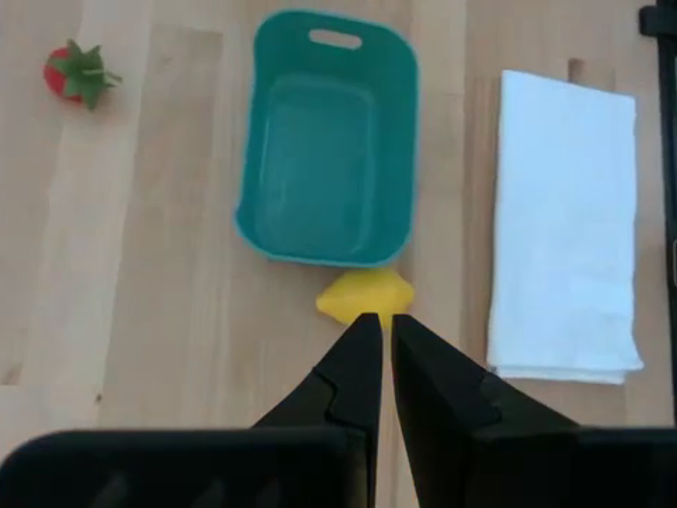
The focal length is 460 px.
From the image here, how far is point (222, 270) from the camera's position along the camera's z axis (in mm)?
302

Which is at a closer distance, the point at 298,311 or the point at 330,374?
the point at 330,374

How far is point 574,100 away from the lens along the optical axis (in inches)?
14.34

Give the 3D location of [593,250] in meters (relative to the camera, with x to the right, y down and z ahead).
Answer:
(0.193, -0.003, 0.342)

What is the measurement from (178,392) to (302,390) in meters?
0.245

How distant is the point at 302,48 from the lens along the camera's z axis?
30.3 cm

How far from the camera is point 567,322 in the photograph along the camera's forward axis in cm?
32.4

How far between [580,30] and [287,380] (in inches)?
14.74

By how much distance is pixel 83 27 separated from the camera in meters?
0.310

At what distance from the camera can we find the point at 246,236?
0.834ft

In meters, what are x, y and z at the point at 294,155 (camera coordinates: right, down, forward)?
(-0.031, -0.068, 0.320)

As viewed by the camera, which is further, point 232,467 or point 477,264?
point 477,264

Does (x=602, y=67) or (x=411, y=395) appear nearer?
(x=411, y=395)

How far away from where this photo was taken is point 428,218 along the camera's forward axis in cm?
33.3

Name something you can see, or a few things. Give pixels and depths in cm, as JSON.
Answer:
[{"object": "white folded sheet", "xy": [563, 226], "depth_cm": 34.3}, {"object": "yellow lemon", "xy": [366, 294], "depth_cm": 27.7}]

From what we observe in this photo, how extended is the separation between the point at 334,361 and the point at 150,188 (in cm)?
26.2

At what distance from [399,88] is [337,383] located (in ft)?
0.882

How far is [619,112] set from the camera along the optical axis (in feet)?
1.211
